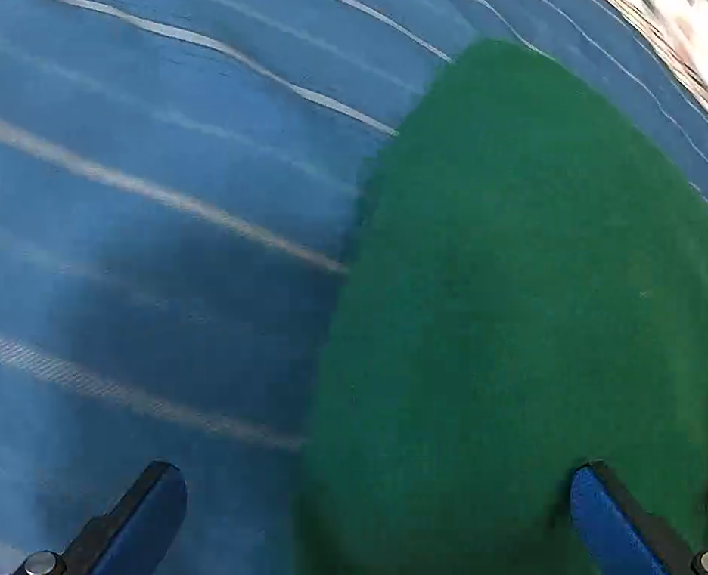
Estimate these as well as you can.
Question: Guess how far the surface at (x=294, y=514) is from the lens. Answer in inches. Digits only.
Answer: 3.9

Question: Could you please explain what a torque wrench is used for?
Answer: A torque wrench is used to tighten nuts and bolts to a specific, controlled torque.

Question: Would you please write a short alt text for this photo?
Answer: A green cloth item lies on striped blue fabric, with two gripper fingertips visible at the bottom of the view.

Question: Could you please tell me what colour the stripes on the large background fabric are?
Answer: The stripes are a pale, whitish grey.

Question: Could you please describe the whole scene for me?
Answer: A close-up view looks onto blue fabric with pale stripes, with a plain green piece of cloth covering much of the right side. Two dark gripper fingers with blue pads reach in from the bottom edge. Something pale and partly cut off shows in the top right corner.

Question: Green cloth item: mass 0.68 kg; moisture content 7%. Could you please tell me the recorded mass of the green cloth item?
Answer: The recorded mass of the green cloth item is 0.68 kg.

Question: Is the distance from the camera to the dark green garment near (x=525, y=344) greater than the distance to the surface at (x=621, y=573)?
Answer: Yes

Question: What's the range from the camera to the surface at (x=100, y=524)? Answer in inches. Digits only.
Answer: 2.8

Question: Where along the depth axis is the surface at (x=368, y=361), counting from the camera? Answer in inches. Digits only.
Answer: 4.4

